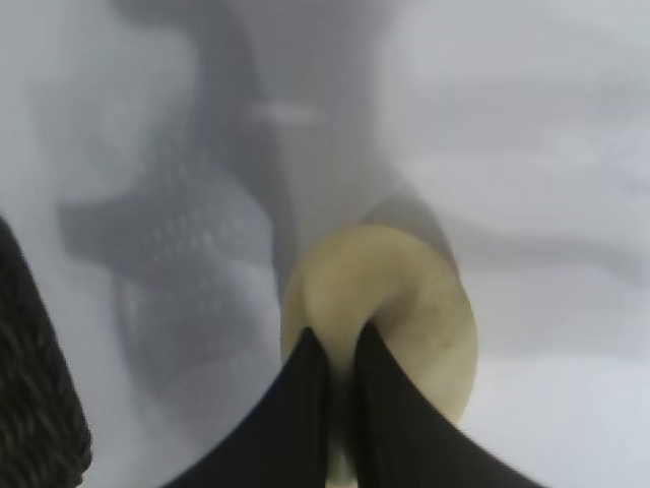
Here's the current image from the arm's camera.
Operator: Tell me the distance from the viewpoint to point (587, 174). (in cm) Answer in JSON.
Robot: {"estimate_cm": 14.1}
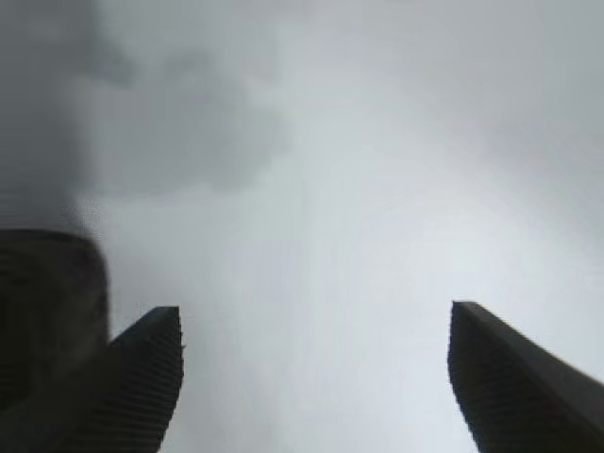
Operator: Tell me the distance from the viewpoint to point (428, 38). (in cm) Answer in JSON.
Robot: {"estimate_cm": 29.4}
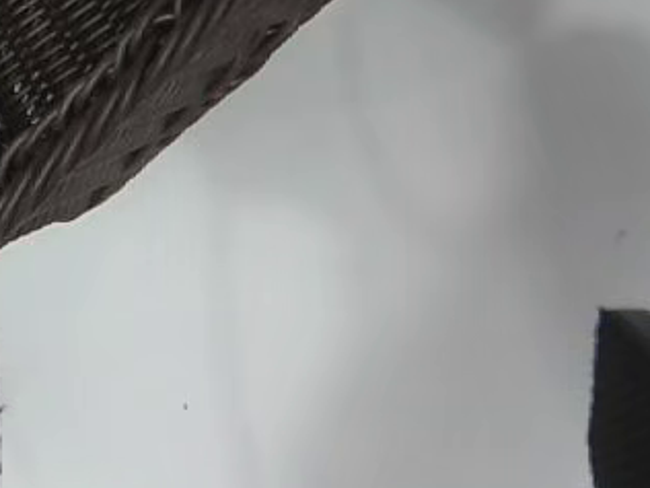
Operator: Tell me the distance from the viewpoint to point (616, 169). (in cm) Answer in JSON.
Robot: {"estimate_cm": 29.6}
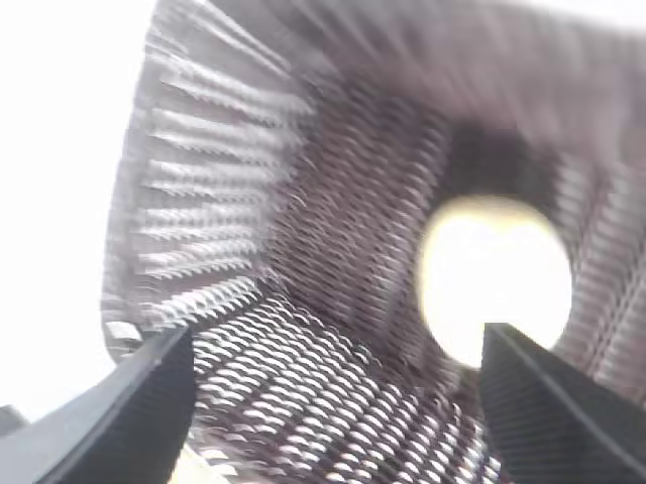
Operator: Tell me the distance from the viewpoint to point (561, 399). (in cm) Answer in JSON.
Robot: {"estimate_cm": 8.5}
